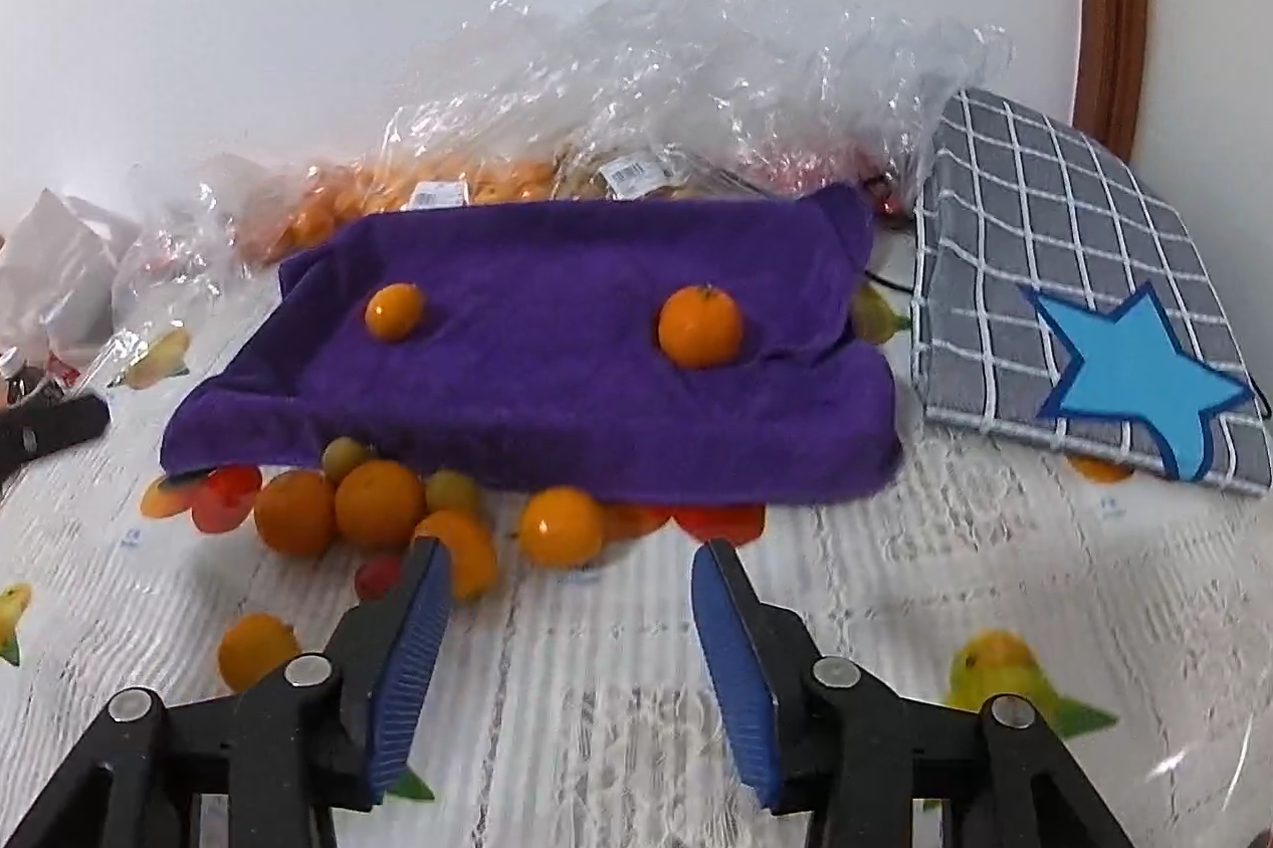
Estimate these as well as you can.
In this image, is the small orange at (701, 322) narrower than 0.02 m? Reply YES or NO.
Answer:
NO
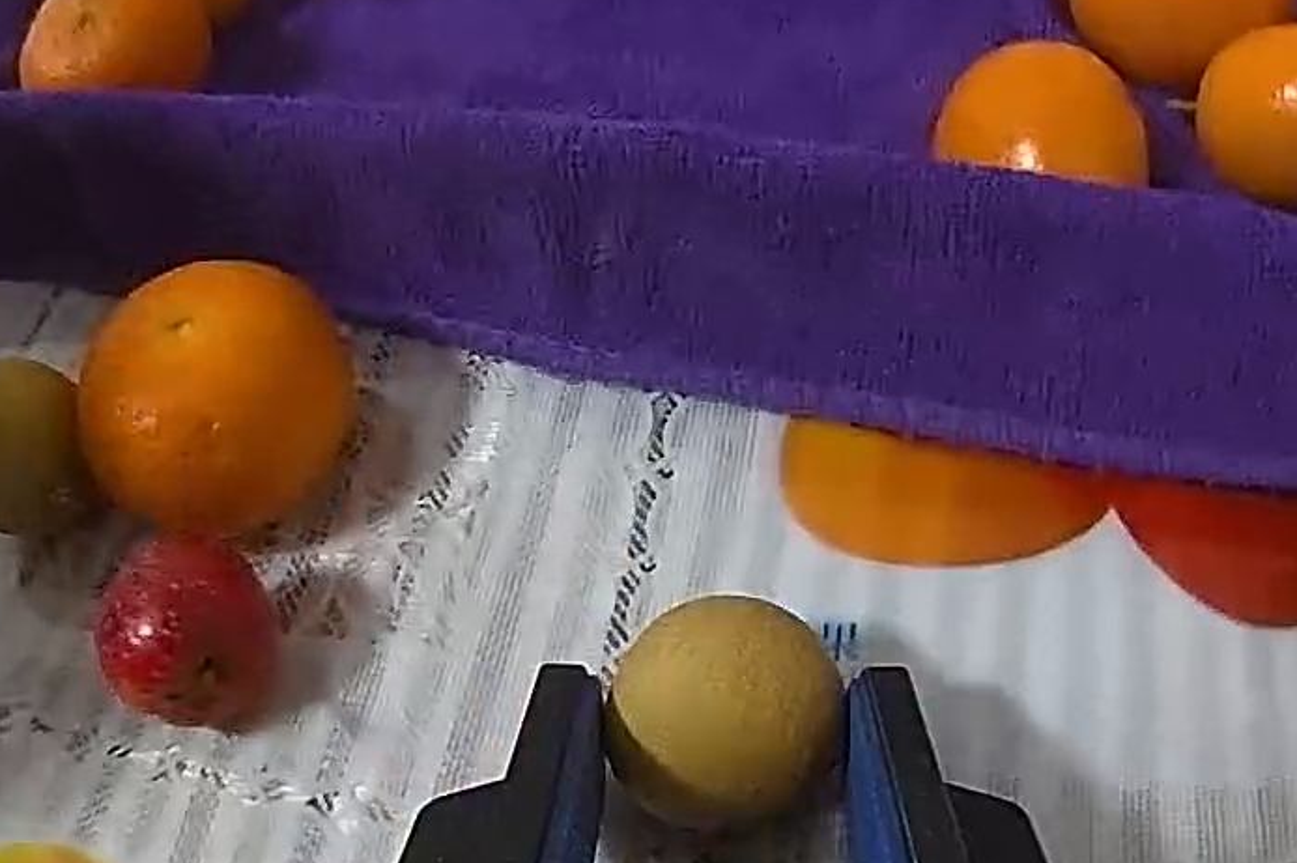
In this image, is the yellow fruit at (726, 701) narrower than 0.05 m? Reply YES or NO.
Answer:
YES
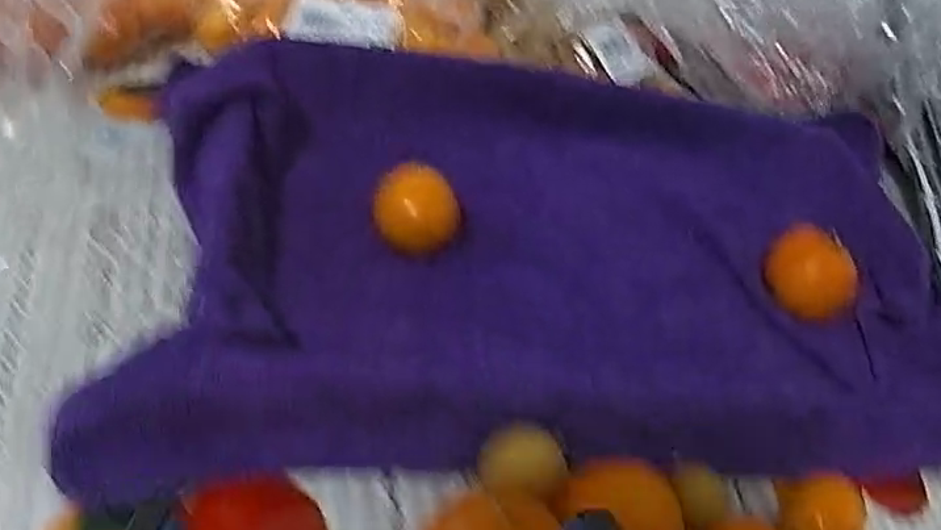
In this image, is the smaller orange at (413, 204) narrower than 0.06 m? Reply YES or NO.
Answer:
YES
